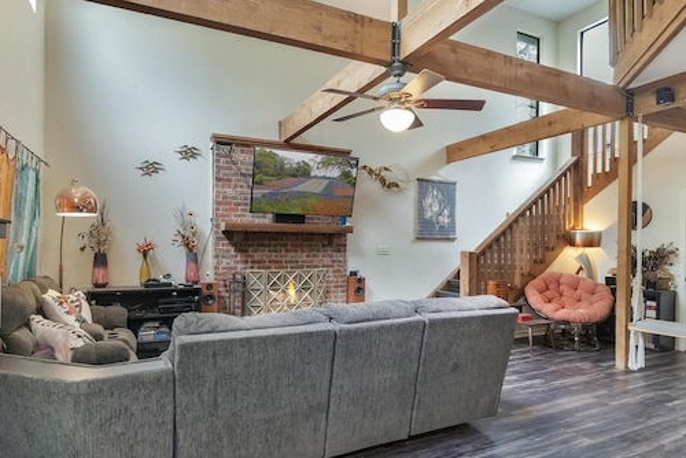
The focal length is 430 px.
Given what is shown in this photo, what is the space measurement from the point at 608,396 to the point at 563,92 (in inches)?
116

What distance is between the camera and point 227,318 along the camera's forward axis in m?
2.37

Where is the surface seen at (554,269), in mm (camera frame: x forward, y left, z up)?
(7325, -3551, -691)

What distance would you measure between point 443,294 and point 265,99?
13.2ft

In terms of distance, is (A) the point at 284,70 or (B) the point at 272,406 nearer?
(B) the point at 272,406

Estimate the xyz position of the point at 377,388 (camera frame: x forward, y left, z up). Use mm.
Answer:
(2733, -221, -1030)

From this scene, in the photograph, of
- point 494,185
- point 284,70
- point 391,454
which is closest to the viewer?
point 391,454

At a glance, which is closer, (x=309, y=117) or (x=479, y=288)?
(x=309, y=117)

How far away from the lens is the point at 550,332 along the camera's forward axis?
600cm

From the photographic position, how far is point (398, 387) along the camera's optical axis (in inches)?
111

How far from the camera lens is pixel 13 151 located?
3.55 meters

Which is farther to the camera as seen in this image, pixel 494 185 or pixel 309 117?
pixel 494 185

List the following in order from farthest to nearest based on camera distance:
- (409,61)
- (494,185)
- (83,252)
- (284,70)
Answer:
(494,185) → (284,70) → (83,252) → (409,61)

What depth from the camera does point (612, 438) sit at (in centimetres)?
314

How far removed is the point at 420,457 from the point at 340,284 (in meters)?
3.61

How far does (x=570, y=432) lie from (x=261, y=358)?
2461 mm

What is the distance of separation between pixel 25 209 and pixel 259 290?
277 centimetres

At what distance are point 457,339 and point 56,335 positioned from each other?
2.72m

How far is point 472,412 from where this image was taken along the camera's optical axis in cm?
317

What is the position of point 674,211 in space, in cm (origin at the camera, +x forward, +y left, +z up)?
(606, -453, 22)

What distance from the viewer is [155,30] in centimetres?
539

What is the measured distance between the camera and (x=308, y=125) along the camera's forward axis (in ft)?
16.7

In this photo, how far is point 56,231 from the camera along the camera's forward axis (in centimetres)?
483
